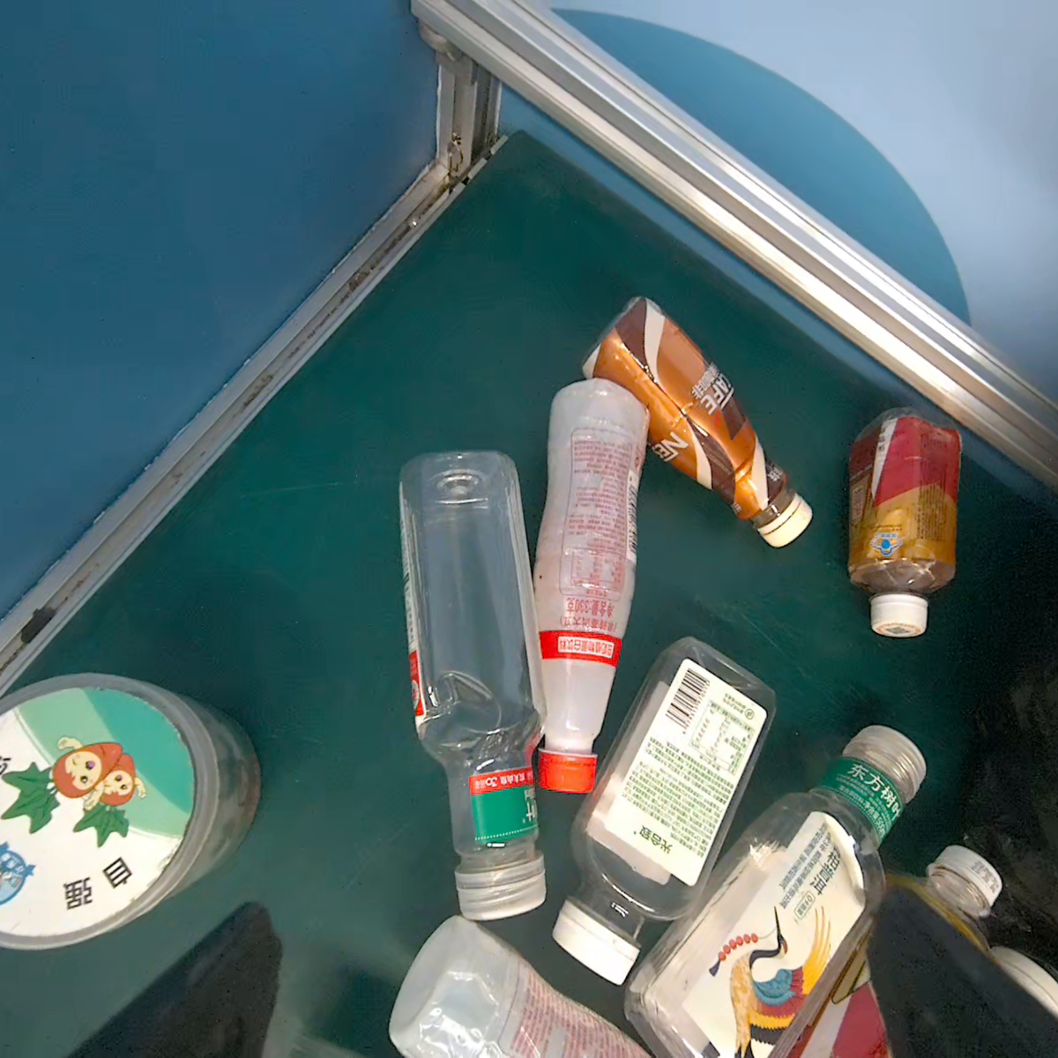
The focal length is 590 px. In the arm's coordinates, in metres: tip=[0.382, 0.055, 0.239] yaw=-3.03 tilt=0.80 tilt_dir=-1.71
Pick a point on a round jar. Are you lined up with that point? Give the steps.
Round jar: pixel (82, 805)
Spot straight below the gripper: (463, 822)
Error right in the image ≈ -0.131 m
Error up in the image ≈ 0.012 m
Image right, in the arm's axes = (cos(yaw), sin(yaw)) = (cos(-3.03), sin(-3.03)) = (-0.994, -0.111)
Image up, in the arm's axes = (-sin(yaw), cos(yaw)) = (0.111, -0.994)
Move = error right * image right + error up * image up = -0.131 * (-0.994, -0.111) + 0.012 * (0.111, -0.994) = (0.132, 0.003) m
New position = tip + move = (0.382, 0.055) + (0.132, 0.003) = (0.514, 0.058) m
Length of the move = sqrt(0.132^2 + 0.003^2) = 0.132 m
Lined up (within 0.02 m)? 0.132 >= 0.02, so no
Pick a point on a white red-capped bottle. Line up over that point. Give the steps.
White red-capped bottle: pixel (584, 567)
Spot straight below the gripper: (463, 822)
Error right in the image ≈ 0.056 m
Error up in the image ≈ 0.110 m
Image right, in the arm's axes = (cos(yaw), sin(yaw)) = (cos(-3.03), sin(-3.03)) = (-0.994, -0.111)
Image up, in the arm's axes = (-sin(yaw), cos(yaw)) = (0.111, -0.994)
Move = error right * image right + error up * image up = 0.056 * (-0.994, -0.111) + 0.110 * (0.111, -0.994) = (-0.043, -0.116) m
New position = tip + move = (0.382, 0.055) + (-0.043, -0.116) = (0.339, -0.061) m
Length of the move = sqrt((-0.043)^2 + (-0.116)^2) = 0.124 m
Lined up to begin with (within 0.02 m)? 0.124 >= 0.02, so no
